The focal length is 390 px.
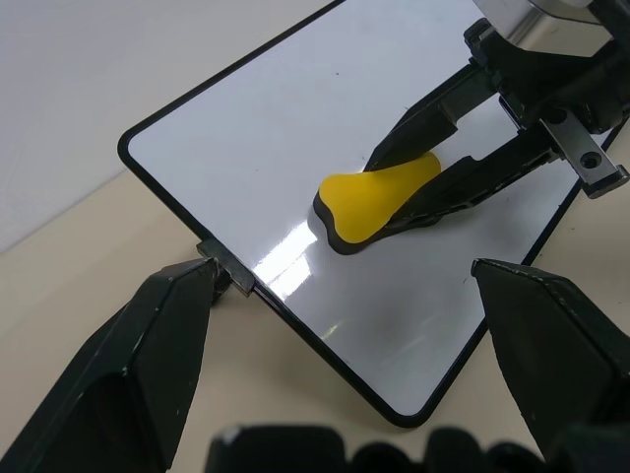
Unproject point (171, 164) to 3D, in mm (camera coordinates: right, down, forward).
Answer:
(-67, -35, 181)

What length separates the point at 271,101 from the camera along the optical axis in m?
0.20

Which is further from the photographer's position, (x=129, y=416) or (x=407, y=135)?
(x=407, y=135)

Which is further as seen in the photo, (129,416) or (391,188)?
(391,188)

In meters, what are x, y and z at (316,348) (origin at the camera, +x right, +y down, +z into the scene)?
(0.001, 0.048, 0.169)

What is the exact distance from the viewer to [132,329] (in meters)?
0.06

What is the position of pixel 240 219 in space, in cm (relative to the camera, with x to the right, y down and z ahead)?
(-3.4, -0.9, 18.0)

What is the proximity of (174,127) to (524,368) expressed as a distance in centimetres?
17.4

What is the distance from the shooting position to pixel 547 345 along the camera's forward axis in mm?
73

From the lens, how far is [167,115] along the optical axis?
189 mm

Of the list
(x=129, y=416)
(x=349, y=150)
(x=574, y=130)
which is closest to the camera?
(x=129, y=416)

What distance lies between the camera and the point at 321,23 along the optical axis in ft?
0.76

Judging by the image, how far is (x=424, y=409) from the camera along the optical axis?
0.542 feet

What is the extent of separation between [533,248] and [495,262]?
4.86 inches

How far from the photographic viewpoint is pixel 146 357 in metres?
0.06

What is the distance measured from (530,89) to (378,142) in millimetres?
75

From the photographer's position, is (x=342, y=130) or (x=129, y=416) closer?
(x=129, y=416)

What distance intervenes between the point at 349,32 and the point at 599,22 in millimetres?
151

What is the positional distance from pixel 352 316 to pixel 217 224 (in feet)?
0.24

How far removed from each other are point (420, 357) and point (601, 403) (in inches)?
4.53

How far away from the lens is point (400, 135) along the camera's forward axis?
7.29 inches

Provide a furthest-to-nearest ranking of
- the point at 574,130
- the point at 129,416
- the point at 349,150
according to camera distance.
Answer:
the point at 349,150 > the point at 574,130 > the point at 129,416

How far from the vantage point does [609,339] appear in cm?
6.3
